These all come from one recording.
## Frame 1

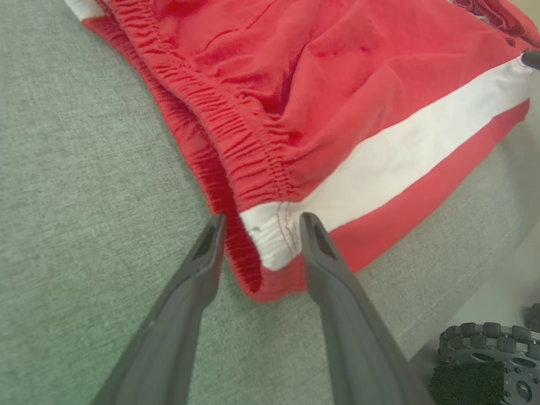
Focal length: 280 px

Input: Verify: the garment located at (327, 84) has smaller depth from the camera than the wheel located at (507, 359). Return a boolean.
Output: true
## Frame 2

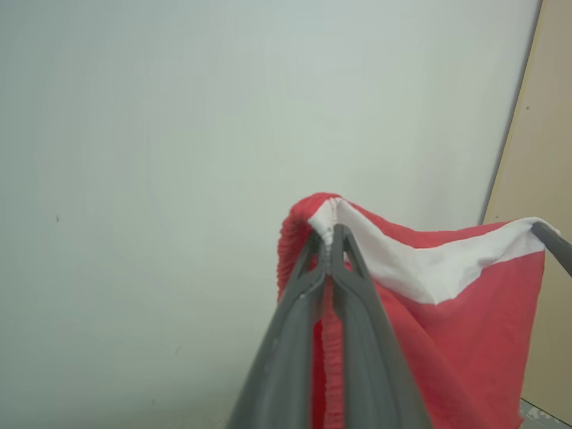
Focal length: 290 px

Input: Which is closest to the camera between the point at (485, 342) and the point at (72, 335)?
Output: the point at (485, 342)
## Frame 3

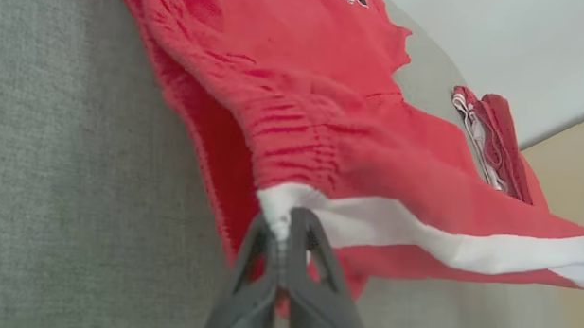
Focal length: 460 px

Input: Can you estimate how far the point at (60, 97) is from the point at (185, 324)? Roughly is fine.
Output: 10 cm
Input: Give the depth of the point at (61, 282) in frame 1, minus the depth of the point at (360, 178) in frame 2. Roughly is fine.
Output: -67 cm
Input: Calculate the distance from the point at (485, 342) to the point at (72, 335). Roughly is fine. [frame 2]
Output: 57 cm
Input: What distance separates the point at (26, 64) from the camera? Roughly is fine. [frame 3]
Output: 17 cm
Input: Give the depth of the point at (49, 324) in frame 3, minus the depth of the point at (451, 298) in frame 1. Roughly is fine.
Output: -3 cm
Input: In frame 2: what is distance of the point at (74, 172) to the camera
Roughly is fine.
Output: 45 cm
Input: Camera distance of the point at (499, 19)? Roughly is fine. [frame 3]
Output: 91 cm
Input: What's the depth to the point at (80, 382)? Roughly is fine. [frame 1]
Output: 9 cm
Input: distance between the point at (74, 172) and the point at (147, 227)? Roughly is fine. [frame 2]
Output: 13 cm
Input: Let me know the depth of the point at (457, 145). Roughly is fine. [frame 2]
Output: 99 cm
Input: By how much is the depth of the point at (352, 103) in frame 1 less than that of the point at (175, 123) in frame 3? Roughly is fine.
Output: 5 cm
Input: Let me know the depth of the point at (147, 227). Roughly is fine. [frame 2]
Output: 52 cm
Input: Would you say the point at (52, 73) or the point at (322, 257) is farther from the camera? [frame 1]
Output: the point at (52, 73)
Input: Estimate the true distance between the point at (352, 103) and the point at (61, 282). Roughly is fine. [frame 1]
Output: 17 cm
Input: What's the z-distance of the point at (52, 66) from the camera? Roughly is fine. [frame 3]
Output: 18 cm
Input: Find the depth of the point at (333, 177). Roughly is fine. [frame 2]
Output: 71 cm
